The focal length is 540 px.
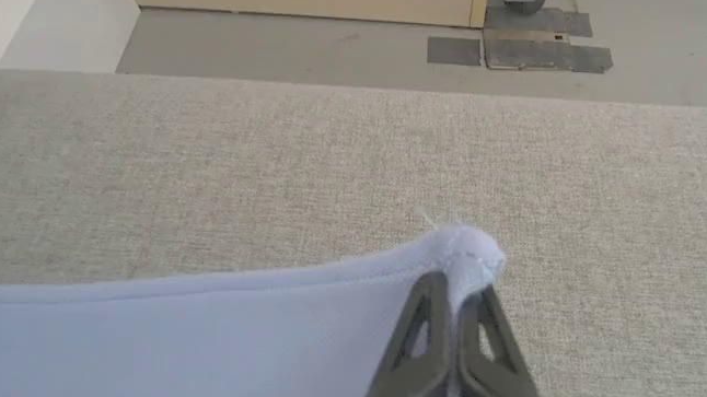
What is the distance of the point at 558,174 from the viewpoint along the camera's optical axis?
0.659 feet

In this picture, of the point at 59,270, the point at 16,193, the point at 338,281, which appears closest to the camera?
the point at 338,281

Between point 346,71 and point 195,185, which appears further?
point 346,71

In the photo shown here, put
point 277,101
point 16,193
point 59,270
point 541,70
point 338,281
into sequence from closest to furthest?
point 338,281 < point 59,270 < point 16,193 < point 277,101 < point 541,70

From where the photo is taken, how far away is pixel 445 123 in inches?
8.90

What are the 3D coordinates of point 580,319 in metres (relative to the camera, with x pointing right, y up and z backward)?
(0.073, -0.039, -0.163)

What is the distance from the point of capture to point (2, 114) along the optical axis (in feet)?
0.78

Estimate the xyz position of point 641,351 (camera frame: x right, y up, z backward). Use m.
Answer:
(0.090, -0.048, -0.155)

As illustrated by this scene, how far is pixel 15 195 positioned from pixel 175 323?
0.09 meters

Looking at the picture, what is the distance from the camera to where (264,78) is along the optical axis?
734 mm

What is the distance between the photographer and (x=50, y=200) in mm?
205

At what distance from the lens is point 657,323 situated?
6.33 inches

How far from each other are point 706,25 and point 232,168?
804 mm

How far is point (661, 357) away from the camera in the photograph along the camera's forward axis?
0.505ft

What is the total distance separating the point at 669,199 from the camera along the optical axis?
0.19 m

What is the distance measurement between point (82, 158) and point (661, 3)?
2.716 feet

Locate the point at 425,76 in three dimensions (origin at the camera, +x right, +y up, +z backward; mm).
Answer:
(96, 160, -715)

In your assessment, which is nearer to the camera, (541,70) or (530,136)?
(530,136)

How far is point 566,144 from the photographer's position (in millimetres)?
213

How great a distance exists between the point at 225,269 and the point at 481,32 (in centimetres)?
65.9

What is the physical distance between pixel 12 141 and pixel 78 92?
3.4 centimetres

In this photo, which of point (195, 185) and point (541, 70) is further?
point (541, 70)

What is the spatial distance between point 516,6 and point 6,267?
0.71 meters
